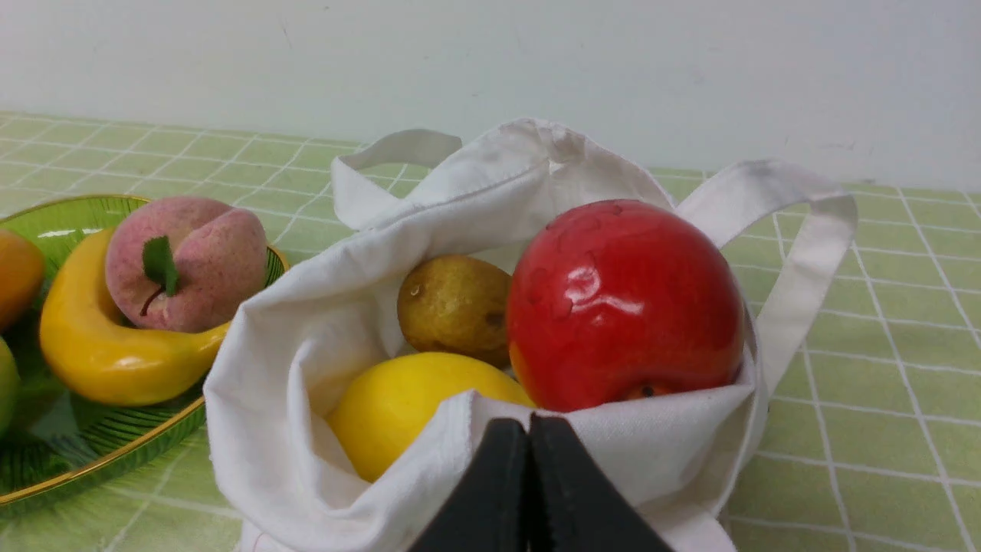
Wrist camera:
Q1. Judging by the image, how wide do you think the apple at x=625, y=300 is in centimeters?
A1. 7.9cm

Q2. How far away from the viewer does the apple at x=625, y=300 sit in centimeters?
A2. 21.7cm

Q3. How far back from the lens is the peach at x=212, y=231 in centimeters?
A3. 35.9cm

